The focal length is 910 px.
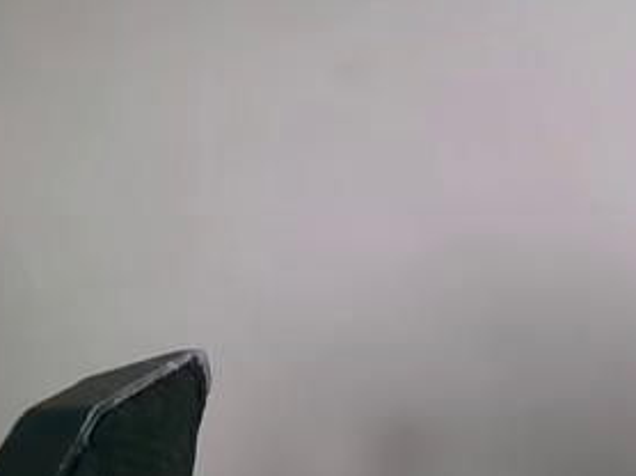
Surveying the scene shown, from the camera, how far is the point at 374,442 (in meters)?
0.157

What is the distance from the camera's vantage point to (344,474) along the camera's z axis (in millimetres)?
152

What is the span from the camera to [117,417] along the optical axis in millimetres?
78

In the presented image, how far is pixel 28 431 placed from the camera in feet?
0.243

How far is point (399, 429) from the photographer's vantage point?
6.27 inches

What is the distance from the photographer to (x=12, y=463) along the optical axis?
0.070 meters

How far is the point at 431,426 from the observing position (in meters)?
0.159
